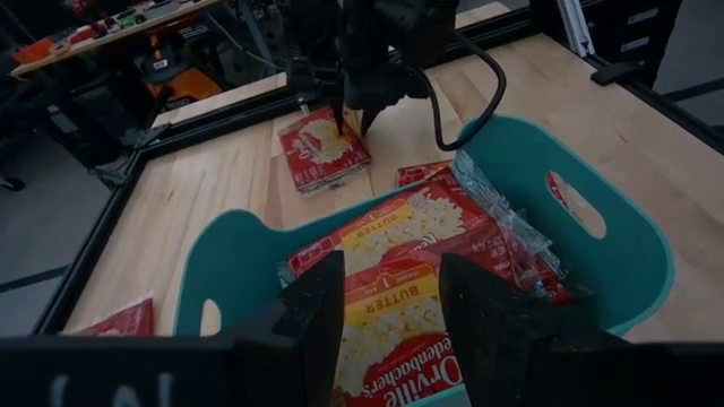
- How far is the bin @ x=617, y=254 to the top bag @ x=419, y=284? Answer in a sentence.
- In the real scene, the bin @ x=617, y=254 and the top bag @ x=419, y=284 are separated by 11.7 cm, point to point.
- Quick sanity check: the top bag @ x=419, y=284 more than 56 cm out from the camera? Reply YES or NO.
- NO
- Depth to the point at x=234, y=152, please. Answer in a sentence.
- Looking through the camera, the point at x=234, y=152 is about 59.5 cm away.
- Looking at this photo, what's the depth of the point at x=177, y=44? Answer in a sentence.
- The point at x=177, y=44 sits 261.9 cm from the camera.
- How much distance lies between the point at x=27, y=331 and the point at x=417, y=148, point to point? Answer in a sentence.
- As the crow flies, the point at x=27, y=331 to the point at x=417, y=148 is 221.6 cm.
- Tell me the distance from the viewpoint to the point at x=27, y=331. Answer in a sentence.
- In camera coordinates, the point at x=27, y=331 has a depth of 174.3 cm.
